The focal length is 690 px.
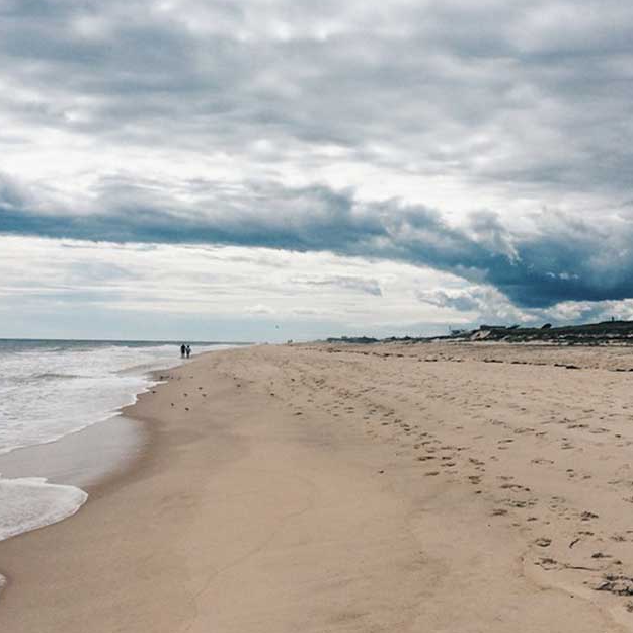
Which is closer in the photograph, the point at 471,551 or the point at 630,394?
the point at 471,551

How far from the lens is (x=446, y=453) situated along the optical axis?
10.9 m

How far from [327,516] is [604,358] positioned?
31.6 metres

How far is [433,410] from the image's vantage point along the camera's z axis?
1556 centimetres

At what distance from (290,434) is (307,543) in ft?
24.8

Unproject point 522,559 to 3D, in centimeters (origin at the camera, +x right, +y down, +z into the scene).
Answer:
(171, 202, 589)

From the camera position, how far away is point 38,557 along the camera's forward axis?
693 centimetres

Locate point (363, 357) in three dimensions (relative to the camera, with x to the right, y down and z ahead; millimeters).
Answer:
(3471, 3056, 52149)

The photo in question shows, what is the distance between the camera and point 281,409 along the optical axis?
1922 centimetres

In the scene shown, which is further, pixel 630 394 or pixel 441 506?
pixel 630 394

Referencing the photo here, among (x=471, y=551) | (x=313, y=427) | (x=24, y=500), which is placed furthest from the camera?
(x=313, y=427)

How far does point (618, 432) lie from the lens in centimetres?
1130

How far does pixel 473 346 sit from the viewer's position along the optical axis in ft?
215

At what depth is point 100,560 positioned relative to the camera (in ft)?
22.2

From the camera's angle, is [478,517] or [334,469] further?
[334,469]

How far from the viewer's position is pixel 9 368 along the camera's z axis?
47.9 metres

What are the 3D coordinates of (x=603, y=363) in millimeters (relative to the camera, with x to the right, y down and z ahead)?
(12866, 2097, 31790)

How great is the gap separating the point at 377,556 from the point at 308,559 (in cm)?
62

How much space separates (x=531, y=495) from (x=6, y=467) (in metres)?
8.76

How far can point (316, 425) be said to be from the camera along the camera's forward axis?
15.3 meters

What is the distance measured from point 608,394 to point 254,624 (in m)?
14.4

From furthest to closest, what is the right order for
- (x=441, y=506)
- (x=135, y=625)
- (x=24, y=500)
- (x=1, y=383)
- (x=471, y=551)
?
(x=1, y=383) > (x=24, y=500) > (x=441, y=506) > (x=471, y=551) > (x=135, y=625)

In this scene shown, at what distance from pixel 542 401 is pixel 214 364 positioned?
3776 cm
